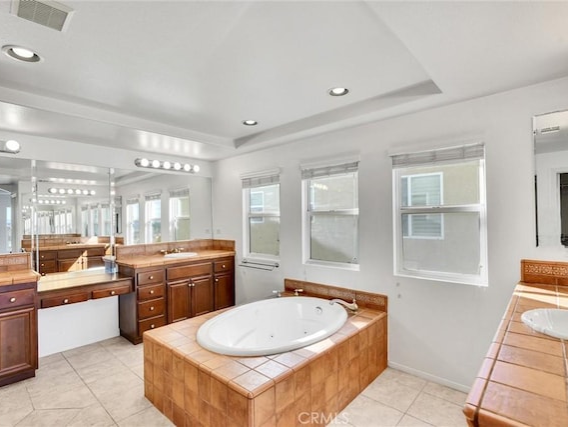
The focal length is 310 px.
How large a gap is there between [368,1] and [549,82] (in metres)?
1.70

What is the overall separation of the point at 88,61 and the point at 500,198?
307 cm

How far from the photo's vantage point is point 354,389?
246 cm

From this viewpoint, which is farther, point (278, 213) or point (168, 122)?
point (278, 213)

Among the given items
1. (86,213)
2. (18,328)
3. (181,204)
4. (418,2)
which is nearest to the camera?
(418,2)

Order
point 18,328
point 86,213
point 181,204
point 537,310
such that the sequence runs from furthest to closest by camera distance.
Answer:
point 181,204 → point 86,213 → point 18,328 → point 537,310

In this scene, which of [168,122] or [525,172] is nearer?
[525,172]

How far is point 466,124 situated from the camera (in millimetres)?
2544

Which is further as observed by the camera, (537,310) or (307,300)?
(307,300)

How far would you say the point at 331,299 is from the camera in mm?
3325

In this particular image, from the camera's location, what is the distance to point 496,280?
7.94ft

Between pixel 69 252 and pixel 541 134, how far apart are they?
15.0 feet

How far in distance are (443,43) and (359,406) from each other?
250cm

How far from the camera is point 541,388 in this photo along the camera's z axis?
0.98 meters

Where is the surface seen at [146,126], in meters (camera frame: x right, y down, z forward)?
(-1.43, -0.90, 3.12)

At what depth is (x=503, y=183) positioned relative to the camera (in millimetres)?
2380

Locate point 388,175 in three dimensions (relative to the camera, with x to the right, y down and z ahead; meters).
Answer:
(1.00, -0.36, 2.96)

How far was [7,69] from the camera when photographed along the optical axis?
198cm

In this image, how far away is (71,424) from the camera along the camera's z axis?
210 cm

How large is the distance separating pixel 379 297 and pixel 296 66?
7.21ft

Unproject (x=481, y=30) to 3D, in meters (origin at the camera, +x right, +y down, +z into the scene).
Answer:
(1.00, -0.92, 1.59)

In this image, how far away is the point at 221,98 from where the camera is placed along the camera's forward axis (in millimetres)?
2637

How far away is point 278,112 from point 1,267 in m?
3.05
